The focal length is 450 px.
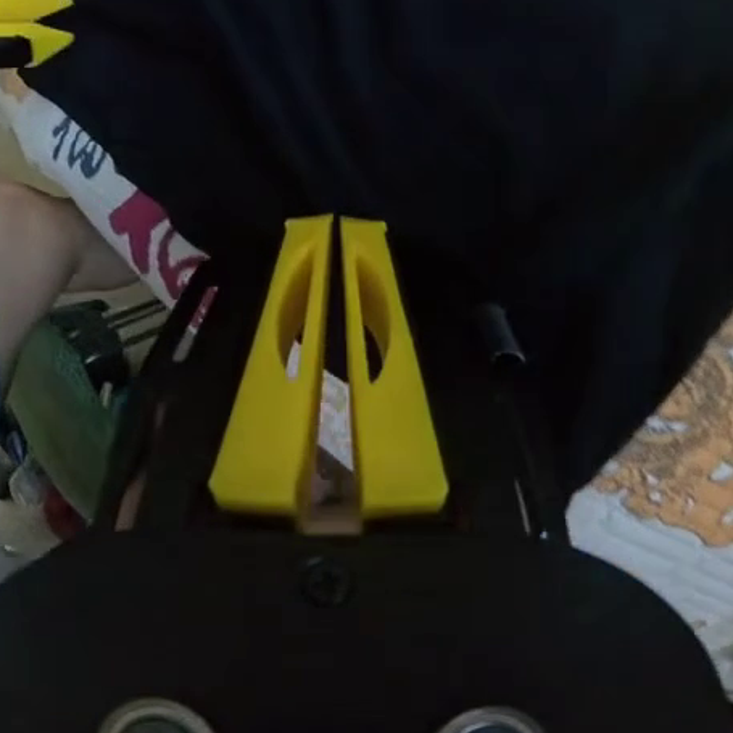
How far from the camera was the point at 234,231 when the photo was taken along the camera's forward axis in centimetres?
25.9

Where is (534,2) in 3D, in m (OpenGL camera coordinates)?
(0.075, 0.145, -0.140)

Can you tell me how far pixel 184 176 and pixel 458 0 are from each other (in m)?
0.20

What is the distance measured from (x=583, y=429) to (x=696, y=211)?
0.365 ft

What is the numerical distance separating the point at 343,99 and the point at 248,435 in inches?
7.36

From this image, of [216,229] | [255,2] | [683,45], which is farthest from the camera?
[216,229]

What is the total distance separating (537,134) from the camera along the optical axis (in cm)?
16.5

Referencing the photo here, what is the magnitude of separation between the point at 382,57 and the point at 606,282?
0.15 metres

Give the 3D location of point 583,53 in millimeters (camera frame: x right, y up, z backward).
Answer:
(94, 120, -143)

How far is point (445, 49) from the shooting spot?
163 millimetres

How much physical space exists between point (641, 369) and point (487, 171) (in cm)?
11.6

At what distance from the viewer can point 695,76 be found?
0.431 feet

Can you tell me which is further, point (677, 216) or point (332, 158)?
point (332, 158)

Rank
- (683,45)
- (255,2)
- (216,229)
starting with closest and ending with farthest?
(683,45)
(255,2)
(216,229)

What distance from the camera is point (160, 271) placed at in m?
0.32

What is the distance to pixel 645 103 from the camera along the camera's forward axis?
0.474 feet

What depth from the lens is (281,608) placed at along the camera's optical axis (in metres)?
0.05

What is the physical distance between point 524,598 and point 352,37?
22.3cm

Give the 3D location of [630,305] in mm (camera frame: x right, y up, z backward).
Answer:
(117, 21, -182)

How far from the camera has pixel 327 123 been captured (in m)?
0.20

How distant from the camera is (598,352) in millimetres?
195

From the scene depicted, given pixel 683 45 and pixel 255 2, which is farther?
pixel 255 2

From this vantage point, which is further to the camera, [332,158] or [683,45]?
[332,158]
